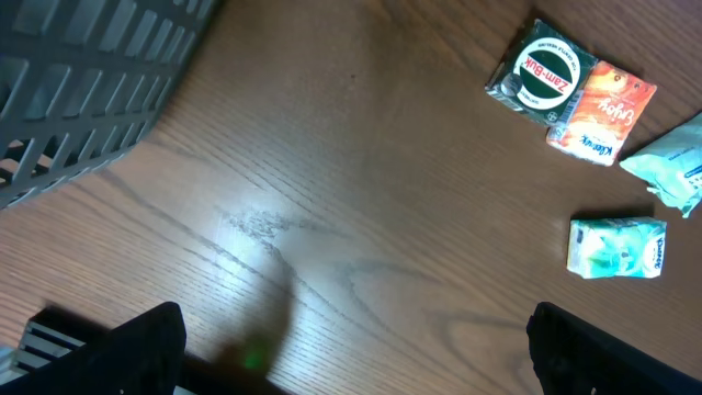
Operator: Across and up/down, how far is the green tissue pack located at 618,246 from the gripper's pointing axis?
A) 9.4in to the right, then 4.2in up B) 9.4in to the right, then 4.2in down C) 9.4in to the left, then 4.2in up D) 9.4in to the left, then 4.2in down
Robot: B) 9.4in to the right, then 4.2in down
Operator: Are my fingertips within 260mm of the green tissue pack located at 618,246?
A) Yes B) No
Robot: B) No
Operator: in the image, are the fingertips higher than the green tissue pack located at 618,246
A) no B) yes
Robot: A) no
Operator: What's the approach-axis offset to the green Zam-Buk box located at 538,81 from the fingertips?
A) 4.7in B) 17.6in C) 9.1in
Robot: C) 9.1in
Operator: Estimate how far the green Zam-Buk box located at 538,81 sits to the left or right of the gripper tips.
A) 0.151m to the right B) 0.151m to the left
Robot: A) 0.151m to the right
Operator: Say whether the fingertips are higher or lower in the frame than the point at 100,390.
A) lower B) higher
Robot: B) higher
